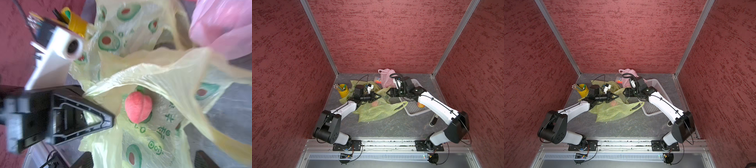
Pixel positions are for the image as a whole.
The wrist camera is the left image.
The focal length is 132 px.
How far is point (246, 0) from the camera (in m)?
0.187
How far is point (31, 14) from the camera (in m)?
0.367
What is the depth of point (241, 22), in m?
0.197
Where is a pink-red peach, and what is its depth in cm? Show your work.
Pixel: (138, 106)
Edges: (131, 121), (144, 94)
Size in pixels = sqrt((144 - 131)^2 + (121 - 94)^2) = 30 px
Real size: about 5.9 cm
Distance = focal length * real size / size in pixels = 132 * 5.9 / 30 = 26.0 cm
